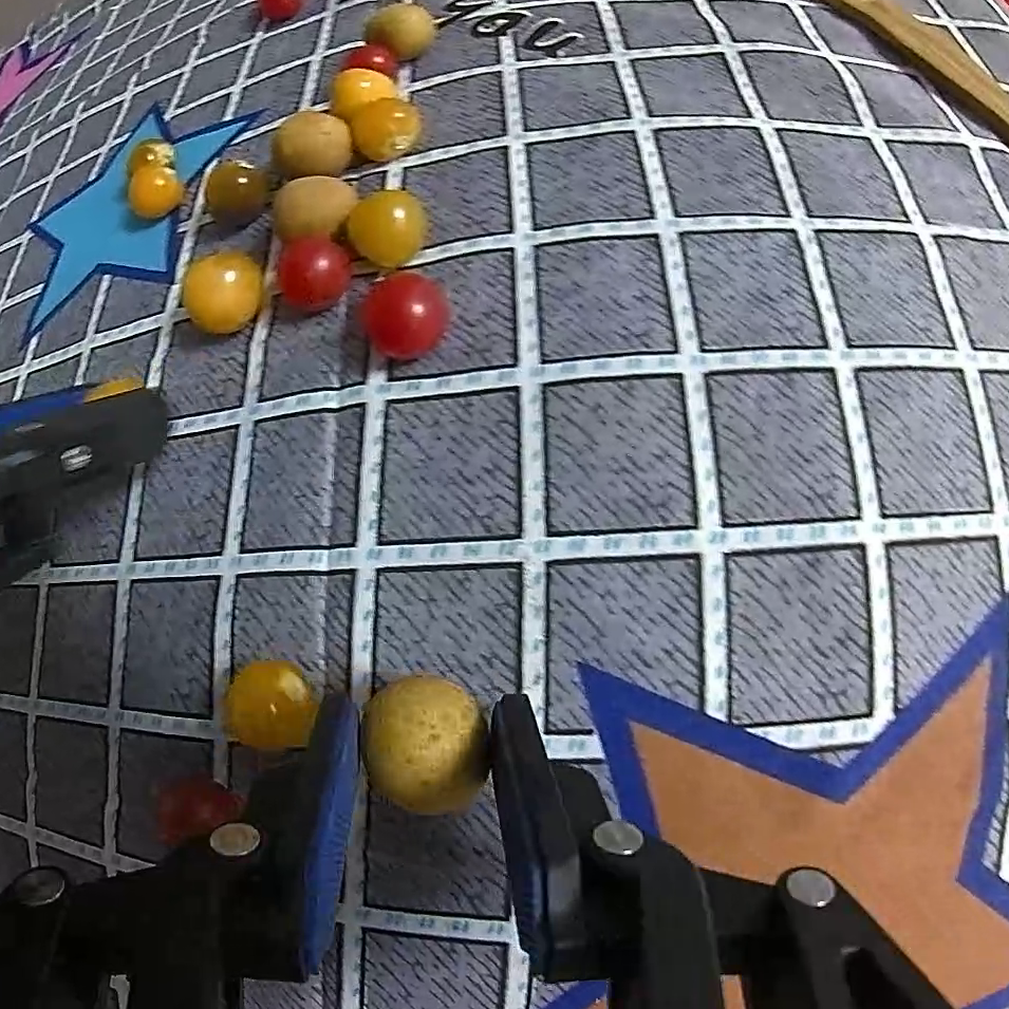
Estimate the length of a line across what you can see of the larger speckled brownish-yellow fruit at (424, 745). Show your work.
Actual size ≈ 2.6 cm
Endpoints: (422, 674), (427, 813)
Size in pixels = √((427 - 422)² + (813 - 674)²) = 139 px
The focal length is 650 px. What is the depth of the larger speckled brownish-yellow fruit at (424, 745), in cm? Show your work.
Depth = focal length × actual size / size in pixels = 650 × 2.6 / 139 = 12.2 cm
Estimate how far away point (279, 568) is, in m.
0.158
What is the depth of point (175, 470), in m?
0.178
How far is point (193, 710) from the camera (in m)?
0.158
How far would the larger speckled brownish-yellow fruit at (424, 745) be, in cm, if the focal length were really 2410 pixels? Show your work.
Depth = focal length × actual size / size in pixels = 2410 × 2.6 / 139 = 45.1 cm
